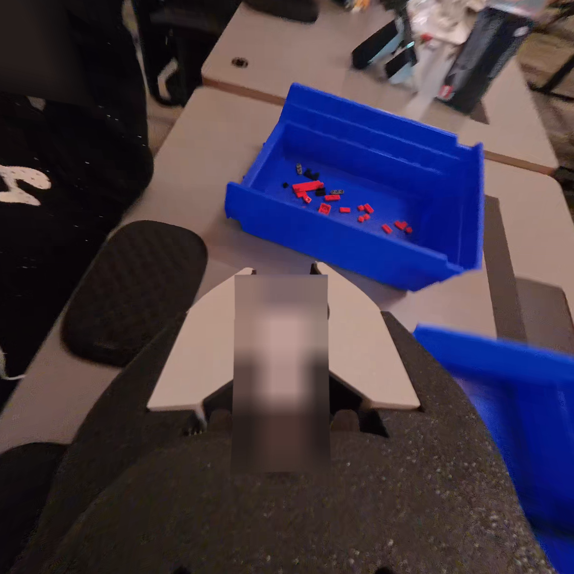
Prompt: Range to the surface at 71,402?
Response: 25.1 centimeters

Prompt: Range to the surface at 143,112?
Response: 29.1 centimeters

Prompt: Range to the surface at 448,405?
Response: 6.2 centimeters

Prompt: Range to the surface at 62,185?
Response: 27.6 centimeters

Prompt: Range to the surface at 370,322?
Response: 8.8 centimeters

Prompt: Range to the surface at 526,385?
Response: 30.1 centimeters

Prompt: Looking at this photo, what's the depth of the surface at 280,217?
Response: 28.5 centimeters

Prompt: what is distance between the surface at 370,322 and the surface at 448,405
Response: 3.3 centimeters

